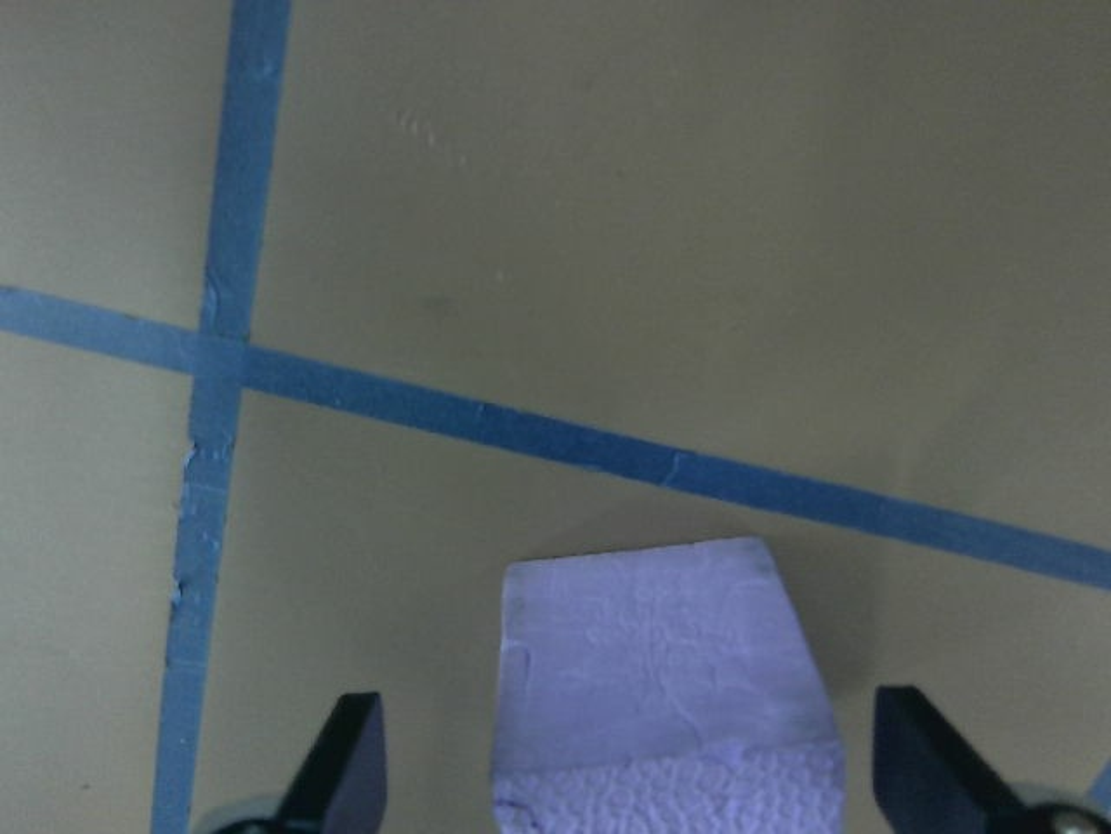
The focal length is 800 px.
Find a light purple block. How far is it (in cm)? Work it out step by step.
Position in the image: (665, 704)
Endpoints: (500, 686), (821, 686)
Size in pixels = 821 − 500 = 321 px
True size ≈ 5.6 cm
Distance = focal length × true size / size in pixels = 800 × 5.6 / 321 = 14.0 cm
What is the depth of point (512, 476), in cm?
17.7
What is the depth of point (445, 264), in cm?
15.9
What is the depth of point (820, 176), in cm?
15.3
